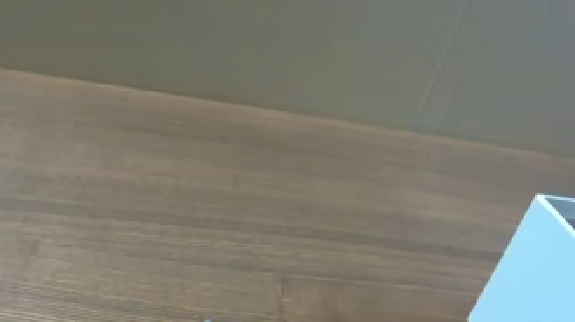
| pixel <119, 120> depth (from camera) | 20.9 in |
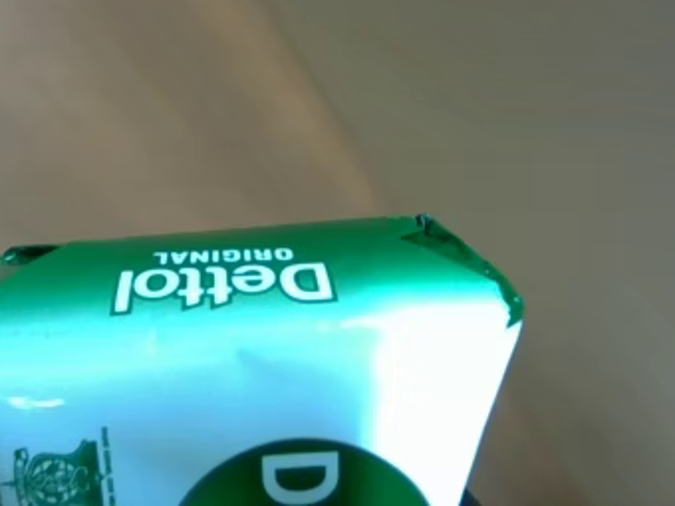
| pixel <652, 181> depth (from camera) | 16.6 in |
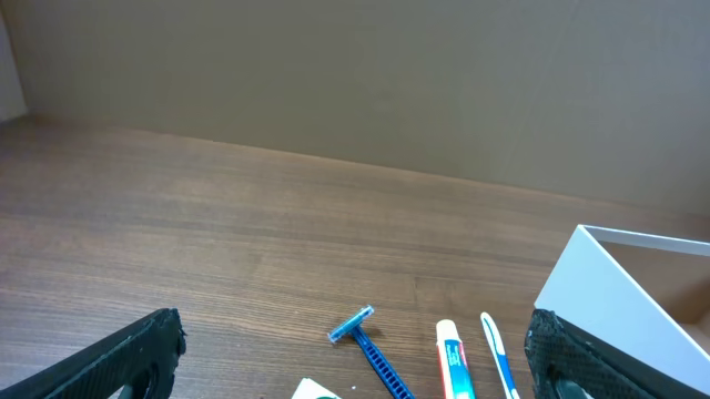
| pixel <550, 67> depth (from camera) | 21.4 in |
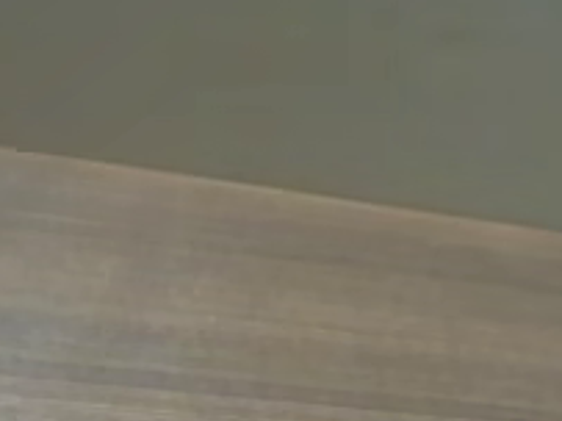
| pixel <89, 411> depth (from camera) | 15.4 in |
